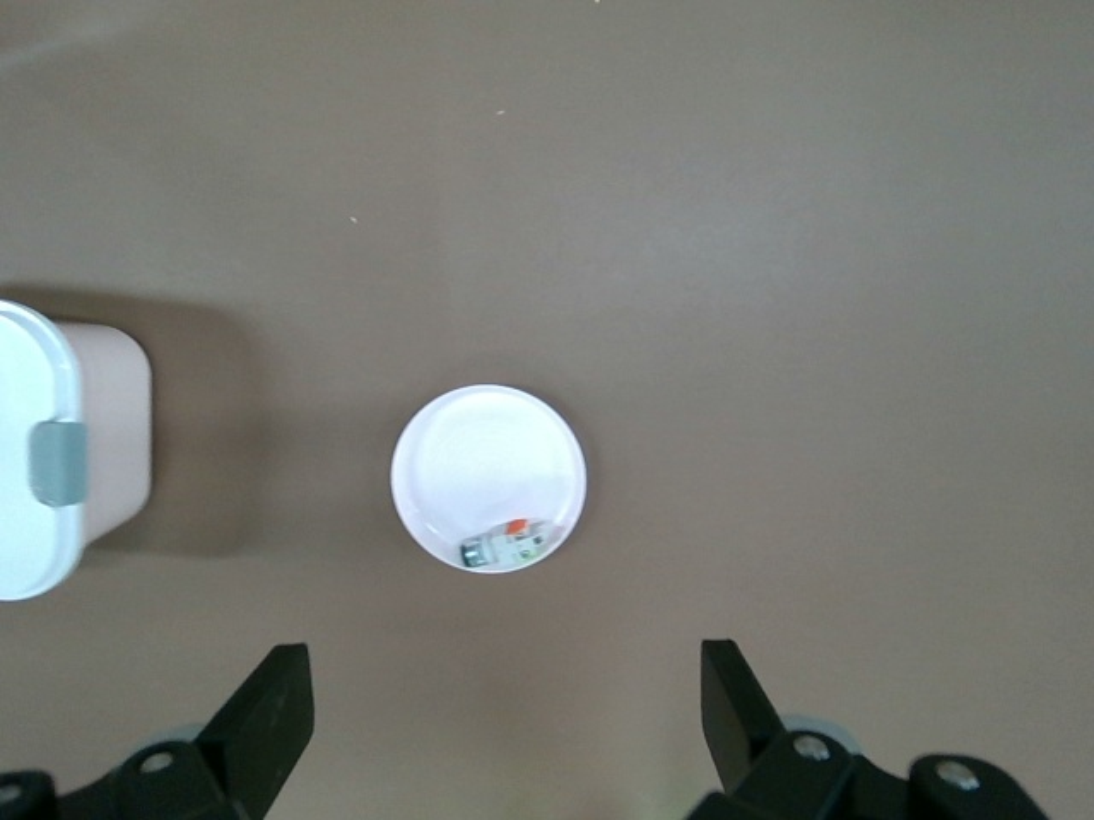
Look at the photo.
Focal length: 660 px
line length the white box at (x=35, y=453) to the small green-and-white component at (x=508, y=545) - 38.1 centimetres
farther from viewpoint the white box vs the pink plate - The pink plate
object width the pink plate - 18.6 centimetres
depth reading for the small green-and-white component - 62.1 centimetres
